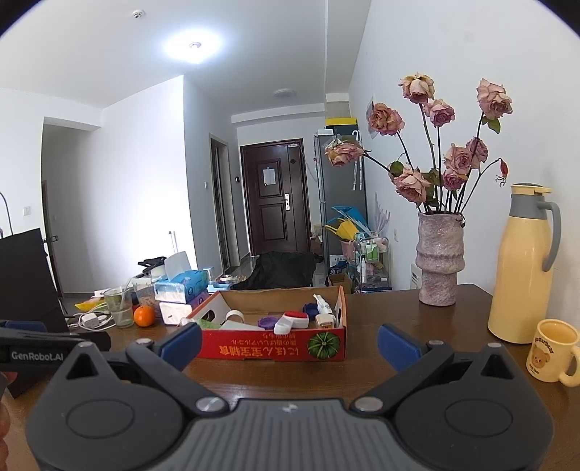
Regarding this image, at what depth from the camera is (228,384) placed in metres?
0.42

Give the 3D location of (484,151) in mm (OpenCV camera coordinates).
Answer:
(432, -246, 452)

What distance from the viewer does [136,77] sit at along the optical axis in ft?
7.11

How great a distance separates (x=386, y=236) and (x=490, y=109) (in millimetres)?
1925

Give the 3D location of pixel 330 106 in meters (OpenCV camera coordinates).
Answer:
(0.557, -2.241, 3.406)

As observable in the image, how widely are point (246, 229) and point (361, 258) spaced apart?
3.19 metres

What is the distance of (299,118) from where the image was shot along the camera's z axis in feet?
14.49

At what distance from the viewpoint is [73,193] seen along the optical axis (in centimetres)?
286.4

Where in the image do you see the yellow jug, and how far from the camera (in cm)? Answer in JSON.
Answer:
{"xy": [522, 268], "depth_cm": 36.7}

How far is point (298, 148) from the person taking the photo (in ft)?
15.10

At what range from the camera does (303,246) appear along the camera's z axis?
16.401 ft

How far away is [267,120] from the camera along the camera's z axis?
4427mm

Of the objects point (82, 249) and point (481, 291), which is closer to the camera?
point (481, 291)

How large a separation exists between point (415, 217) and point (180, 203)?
2.40 meters

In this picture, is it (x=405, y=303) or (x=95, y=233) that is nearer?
(x=405, y=303)

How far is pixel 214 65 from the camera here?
7.931 feet

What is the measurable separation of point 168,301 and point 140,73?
299.6cm

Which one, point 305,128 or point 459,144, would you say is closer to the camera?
point 459,144
